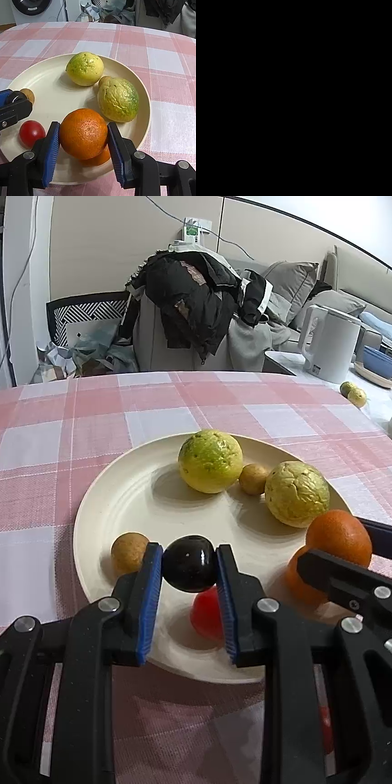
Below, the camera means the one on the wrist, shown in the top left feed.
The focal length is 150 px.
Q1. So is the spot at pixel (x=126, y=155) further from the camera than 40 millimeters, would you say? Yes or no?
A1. Yes

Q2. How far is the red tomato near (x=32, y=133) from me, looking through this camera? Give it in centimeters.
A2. Roughly 14.4 centimeters from the viewpoint.

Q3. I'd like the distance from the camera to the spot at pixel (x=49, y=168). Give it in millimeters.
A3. 76 millimeters, roughly.

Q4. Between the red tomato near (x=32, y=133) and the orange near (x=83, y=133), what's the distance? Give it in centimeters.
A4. Best guess: 7.1 centimeters.

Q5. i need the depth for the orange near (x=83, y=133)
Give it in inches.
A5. Roughly 4.2 inches.

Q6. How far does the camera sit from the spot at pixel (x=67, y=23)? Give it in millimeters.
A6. The camera is 405 millimeters from the spot at pixel (x=67, y=23).

